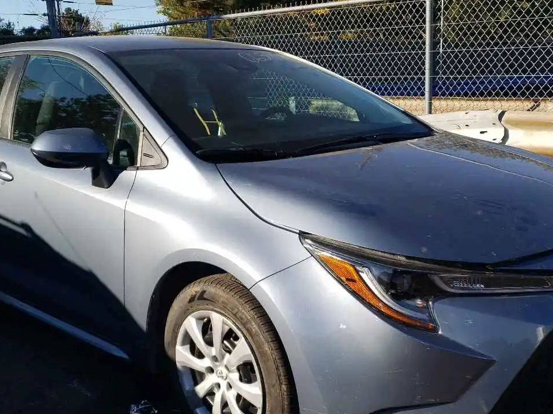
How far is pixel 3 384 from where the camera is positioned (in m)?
3.63

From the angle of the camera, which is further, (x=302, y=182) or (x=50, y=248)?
(x=50, y=248)

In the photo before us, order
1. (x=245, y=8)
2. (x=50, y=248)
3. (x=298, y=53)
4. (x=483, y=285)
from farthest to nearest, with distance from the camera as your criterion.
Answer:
(x=245, y=8), (x=298, y=53), (x=50, y=248), (x=483, y=285)

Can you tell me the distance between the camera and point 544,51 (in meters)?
12.8

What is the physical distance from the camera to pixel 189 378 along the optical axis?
298cm

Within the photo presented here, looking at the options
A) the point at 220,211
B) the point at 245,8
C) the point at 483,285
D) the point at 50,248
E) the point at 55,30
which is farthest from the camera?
the point at 245,8

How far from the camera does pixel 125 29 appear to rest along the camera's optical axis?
11378 mm

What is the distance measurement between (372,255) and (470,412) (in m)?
0.58

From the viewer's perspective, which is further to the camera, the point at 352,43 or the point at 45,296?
the point at 352,43

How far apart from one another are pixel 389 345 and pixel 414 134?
1.67 meters

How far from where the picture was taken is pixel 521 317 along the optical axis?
231 centimetres

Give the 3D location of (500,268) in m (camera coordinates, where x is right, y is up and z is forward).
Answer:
(0.72, -0.20, 2.38)

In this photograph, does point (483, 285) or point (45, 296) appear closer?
point (483, 285)

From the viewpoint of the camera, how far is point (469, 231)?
8.18 ft

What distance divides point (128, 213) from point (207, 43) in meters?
1.48

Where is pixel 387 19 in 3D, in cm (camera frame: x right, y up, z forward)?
(207, 349, 1390)

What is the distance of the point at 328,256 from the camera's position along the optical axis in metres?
2.46

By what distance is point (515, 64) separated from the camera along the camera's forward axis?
12.3m

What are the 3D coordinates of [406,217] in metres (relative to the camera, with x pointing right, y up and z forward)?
(0.45, -0.04, 2.54)

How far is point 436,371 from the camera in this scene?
229cm

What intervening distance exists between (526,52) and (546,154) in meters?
7.54

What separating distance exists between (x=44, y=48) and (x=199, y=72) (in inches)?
38.3

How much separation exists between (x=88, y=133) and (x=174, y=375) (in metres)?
1.12
